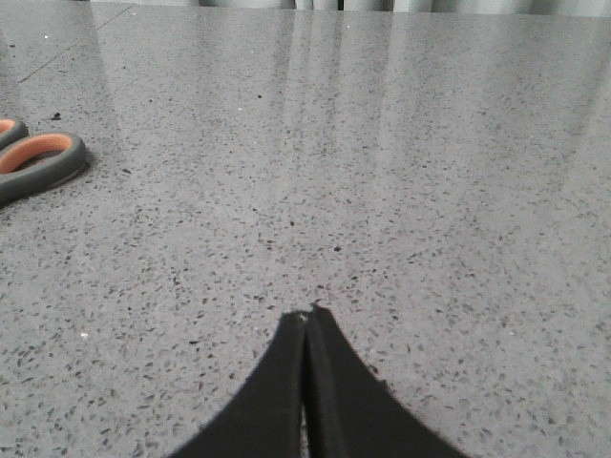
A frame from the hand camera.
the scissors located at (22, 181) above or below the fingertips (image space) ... above
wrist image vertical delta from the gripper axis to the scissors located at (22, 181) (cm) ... up: 0.7
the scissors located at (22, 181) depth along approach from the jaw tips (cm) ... 12.7
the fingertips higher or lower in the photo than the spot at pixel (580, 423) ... higher
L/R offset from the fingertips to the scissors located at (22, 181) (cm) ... left: 14.0
